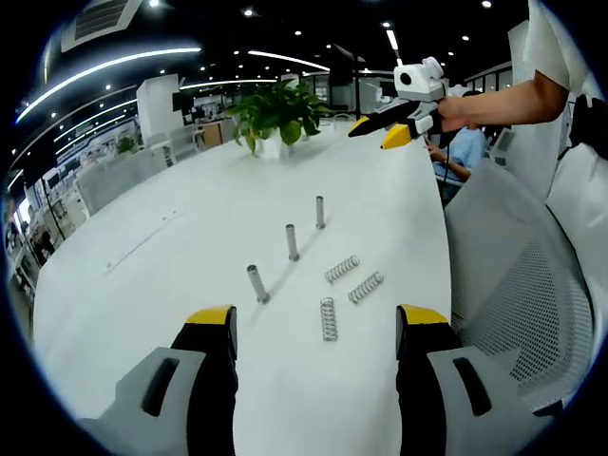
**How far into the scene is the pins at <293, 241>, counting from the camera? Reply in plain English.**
The depth is 27.7 cm.

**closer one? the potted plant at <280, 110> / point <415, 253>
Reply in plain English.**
Point <415, 253> is the nearer one.

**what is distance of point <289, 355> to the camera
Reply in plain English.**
That's 17.5 cm.

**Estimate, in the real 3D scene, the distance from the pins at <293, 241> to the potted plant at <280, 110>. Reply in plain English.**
It's about 51.2 cm.

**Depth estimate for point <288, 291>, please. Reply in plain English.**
The camera is 24.8 cm from point <288, 291>.

